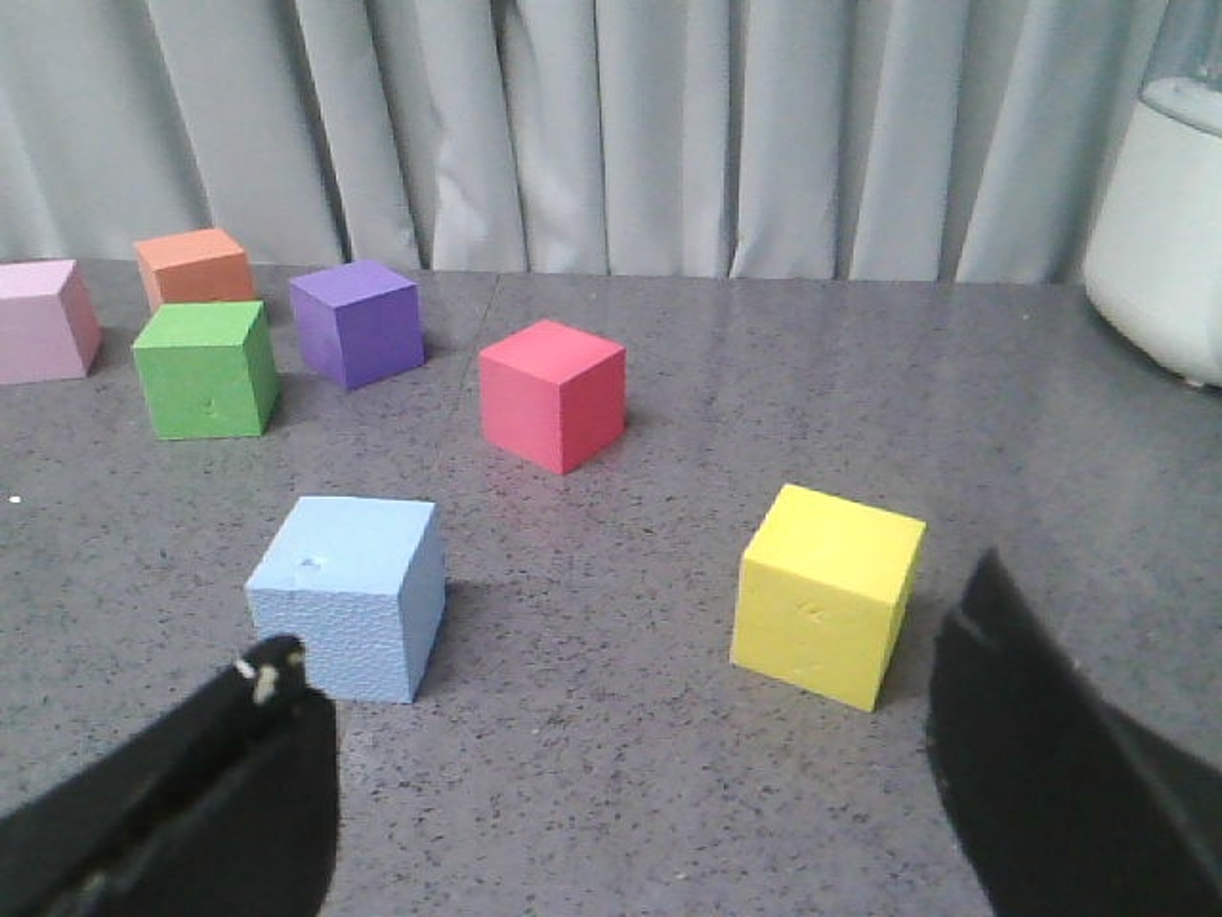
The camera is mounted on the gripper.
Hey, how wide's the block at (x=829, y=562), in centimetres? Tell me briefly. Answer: The block at (x=829, y=562) is roughly 6.4 centimetres across.
